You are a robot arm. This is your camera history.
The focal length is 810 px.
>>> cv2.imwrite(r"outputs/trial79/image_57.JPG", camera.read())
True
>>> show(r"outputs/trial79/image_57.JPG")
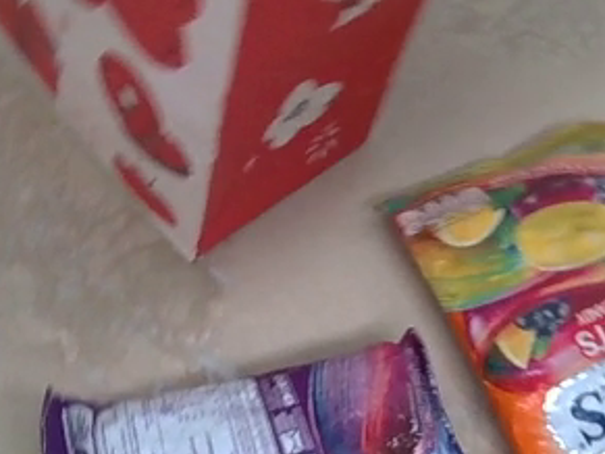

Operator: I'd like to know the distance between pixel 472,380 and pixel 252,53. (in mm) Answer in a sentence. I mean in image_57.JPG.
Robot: Measured in 3D, the distance from pixel 472,380 to pixel 252,53 is 176 mm.
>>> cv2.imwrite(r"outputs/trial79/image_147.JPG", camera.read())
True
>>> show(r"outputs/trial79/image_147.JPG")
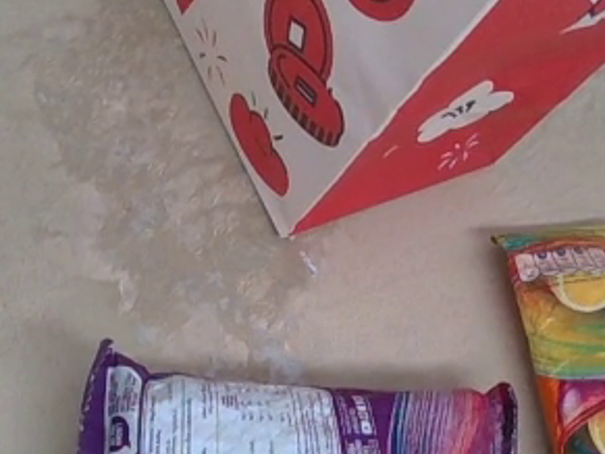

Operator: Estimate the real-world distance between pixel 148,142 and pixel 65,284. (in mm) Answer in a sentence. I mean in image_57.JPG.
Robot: Measured point to point, pixel 148,142 and pixel 65,284 are 74 mm apart.
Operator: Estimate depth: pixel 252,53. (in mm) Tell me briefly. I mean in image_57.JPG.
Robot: The distance from the camera to pixel 252,53 is 250 mm.
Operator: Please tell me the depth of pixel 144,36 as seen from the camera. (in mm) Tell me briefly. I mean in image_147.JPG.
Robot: Pixel 144,36 lies at roughly 326 mm from the camera.
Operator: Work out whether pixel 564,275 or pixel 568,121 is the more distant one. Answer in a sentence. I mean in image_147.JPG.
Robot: Comparing pixel 568,121 and pixel 564,275, the more distant object is pixel 568,121.
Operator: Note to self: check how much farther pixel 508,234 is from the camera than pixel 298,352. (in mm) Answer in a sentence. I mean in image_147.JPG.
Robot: The offset in depth of pixel 508,234 relative to pixel 298,352 is 54 mm.
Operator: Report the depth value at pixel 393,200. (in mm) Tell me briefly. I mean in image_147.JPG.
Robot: Measured from the camera, pixel 393,200 is 334 mm away.
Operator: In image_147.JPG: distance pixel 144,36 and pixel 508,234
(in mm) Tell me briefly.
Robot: The 3D distance between pixel 144,36 and pixel 508,234 comes to 169 mm.
